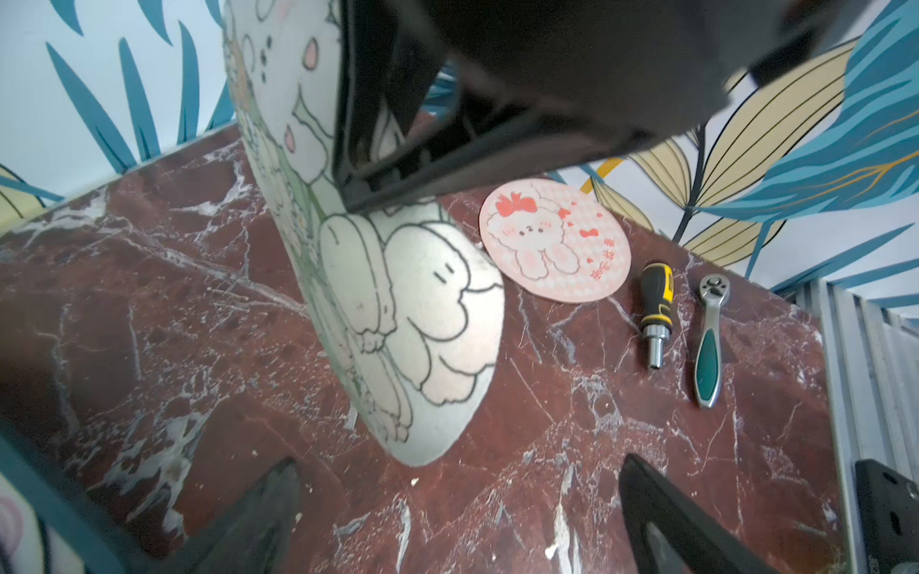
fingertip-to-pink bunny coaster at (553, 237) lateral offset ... right: 11.1 centimetres
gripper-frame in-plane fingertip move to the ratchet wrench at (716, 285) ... right: 27.8 centimetres; down: 6.9 centimetres
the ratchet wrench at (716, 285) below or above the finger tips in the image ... above
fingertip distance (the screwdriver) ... 28.0 centimetres
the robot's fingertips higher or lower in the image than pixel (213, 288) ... lower
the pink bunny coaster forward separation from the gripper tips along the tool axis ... 29.5 centimetres
